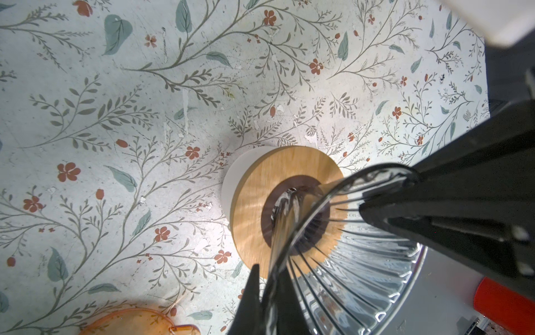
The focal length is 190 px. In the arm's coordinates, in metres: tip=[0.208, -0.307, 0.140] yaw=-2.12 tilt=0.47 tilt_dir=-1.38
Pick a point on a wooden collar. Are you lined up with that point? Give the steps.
Wooden collar: at (260, 179)
Going straight down, the gripper lands at: (245, 237)
Error right in the image ≈ 0.011 m
Error up in the image ≈ 0.037 m
Image right, in the arm's axes = (cos(yaw), sin(yaw)) = (cos(-2.12), sin(-2.12)) = (-0.522, -0.853)
Image up, in the arm's axes = (-sin(yaw), cos(yaw)) = (0.853, -0.522)
Move = error right × image right + error up × image up = 0.011 × (-0.522, -0.853) + 0.037 × (0.853, -0.522) = (0.026, -0.029) m
Goal = tip + move = (0.208, -0.307) + (0.026, -0.029) = (0.234, -0.336) m
Length of the move = √(0.026² + (-0.029)²) = 0.039 m
Lined up (within 0.02 m)? 0.039 ≥ 0.02, so no
